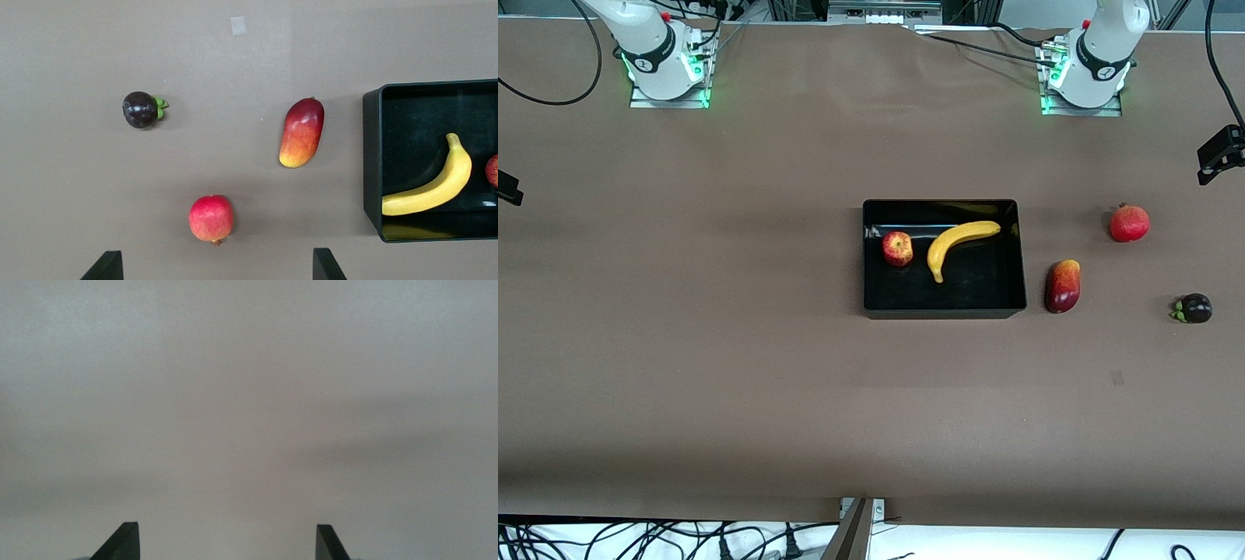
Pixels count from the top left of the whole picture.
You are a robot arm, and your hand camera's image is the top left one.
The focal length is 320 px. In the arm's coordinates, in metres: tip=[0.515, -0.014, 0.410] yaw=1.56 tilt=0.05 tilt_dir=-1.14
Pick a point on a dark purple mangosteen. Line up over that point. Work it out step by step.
Dark purple mangosteen: pixel (140, 109)
Going straight down, the gripper lands at: (246, 143)
Offset right in the picture ≈ -0.168 m
Offset up in the picture ≈ 0.066 m
Picture right, in the arm's axes = (cos(yaw), sin(yaw)) = (cos(1.56), sin(1.56)) = (0.011, 1.000)
Picture up, in the arm's axes = (-sin(yaw), cos(yaw)) = (-1.000, 0.011)
Move = offset right * picture right + offset up * picture up = -0.168 * (0.011, 1.000) + 0.066 * (-1.000, 0.011) = (-0.068, -0.167) m
Goal = tip + move = (0.515, -0.014) + (-0.068, -0.167) = (0.447, -0.181) m
Distance to move = sqrt((-0.068)^2 + (-0.167)^2) = 0.180 m
Lined up before moving (within 0.02 m)? 0.180 >= 0.02, so no
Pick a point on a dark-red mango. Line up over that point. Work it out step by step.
Dark-red mango: pixel (302, 133)
Going straight down, the gripper lands at: (246, 143)
Offset right in the picture ≈ 0.093 m
Offset up in the picture ≈ 0.024 m
Picture right, in the arm's axes = (cos(yaw), sin(yaw)) = (cos(1.56), sin(1.56)) = (0.011, 1.000)
Picture up, in the arm's axes = (-sin(yaw), cos(yaw)) = (-1.000, 0.011)
Move = offset right * picture right + offset up * picture up = 0.093 * (0.011, 1.000) + 0.024 * (-1.000, 0.011) = (-0.023, 0.093) m
Goal = tip + move = (0.515, -0.014) + (-0.023, 0.093) = (0.492, 0.079) m
Distance to move = sqrt((-0.023)^2 + 0.093^2) = 0.096 m
Lined up before moving (within 0.02 m)? 0.096 >= 0.02, so no
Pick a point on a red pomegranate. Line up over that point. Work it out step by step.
Red pomegranate: pixel (211, 219)
Going straight down, the gripper lands at: (246, 143)
Offset right in the picture ≈ -0.057 m
Offset up in the picture ≈ -0.116 m
Picture right, in the arm's axes = (cos(yaw), sin(yaw)) = (cos(1.56), sin(1.56)) = (0.011, 1.000)
Picture up, in the arm's axes = (-sin(yaw), cos(yaw)) = (-1.000, 0.011)
Move = offset right * picture right + offset up * picture up = -0.057 * (0.011, 1.000) + (-0.116) * (-1.000, 0.011) = (0.115, -0.058) m
Goal = tip + move = (0.515, -0.014) + (0.115, -0.058) = (0.630, -0.072) m
Distance to move = sqrt(0.115^2 + (-0.058)^2) = 0.129 m
Lined up before moving (within 0.02 m)? 0.129 >= 0.02, so no
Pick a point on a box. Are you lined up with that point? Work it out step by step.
Box: pixel (372, 164)
Going straight down, the gripper lands at: (246, 143)
Offset right in the picture ≈ 0.207 m
Offset up in the picture ≈ -0.030 m
Picture right, in the arm's axes = (cos(yaw), sin(yaw)) = (cos(1.56), sin(1.56)) = (0.011, 1.000)
Picture up, in the arm's axes = (-sin(yaw), cos(yaw)) = (-1.000, 0.011)
Move = offset right * picture right + offset up * picture up = 0.207 * (0.011, 1.000) + (-0.030) * (-1.000, 0.011) = (0.032, 0.207) m
Goal = tip + move = (0.515, -0.014) + (0.032, 0.207) = (0.547, 0.193) m
Distance to move = sqrt(0.032^2 + 0.207^2) = 0.209 m
Lined up (within 0.02 m)? 0.209 >= 0.02, so no
